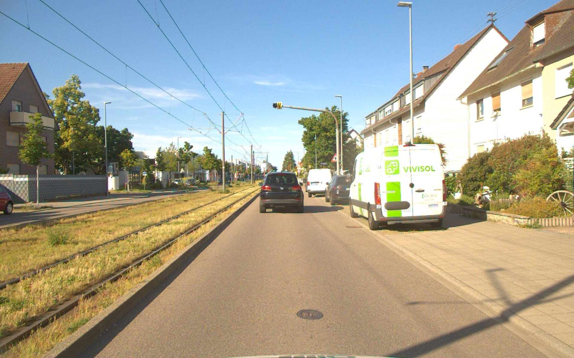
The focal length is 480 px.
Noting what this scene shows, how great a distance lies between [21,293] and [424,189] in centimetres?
966

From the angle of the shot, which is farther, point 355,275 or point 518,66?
point 518,66

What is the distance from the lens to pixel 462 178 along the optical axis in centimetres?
2049

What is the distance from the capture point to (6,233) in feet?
46.2

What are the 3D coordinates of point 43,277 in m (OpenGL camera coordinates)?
(-3.93, -1.54, -7.65)

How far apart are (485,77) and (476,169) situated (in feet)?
37.6

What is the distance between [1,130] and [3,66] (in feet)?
24.5

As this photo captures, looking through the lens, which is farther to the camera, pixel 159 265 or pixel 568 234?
pixel 568 234

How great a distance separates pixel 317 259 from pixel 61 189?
34.3 m

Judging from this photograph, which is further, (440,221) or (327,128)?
(327,128)

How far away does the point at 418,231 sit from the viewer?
12786 mm

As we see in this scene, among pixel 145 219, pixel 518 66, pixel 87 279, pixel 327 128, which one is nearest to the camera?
pixel 87 279

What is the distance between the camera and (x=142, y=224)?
52.1 ft

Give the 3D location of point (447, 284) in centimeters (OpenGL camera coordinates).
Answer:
(229, -152, -706)

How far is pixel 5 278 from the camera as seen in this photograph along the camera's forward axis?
304 inches

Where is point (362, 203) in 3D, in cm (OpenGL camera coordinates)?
(226, -83, -1534)

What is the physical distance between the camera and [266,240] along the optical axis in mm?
11496

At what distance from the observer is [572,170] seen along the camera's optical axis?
44.3 ft

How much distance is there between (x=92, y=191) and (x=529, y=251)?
137 feet

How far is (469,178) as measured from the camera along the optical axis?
20.2 meters

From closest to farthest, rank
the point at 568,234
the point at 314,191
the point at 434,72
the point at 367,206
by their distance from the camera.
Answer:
the point at 568,234 → the point at 367,206 → the point at 314,191 → the point at 434,72

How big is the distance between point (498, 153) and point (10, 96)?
40.5 meters

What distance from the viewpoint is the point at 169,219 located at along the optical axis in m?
18.3
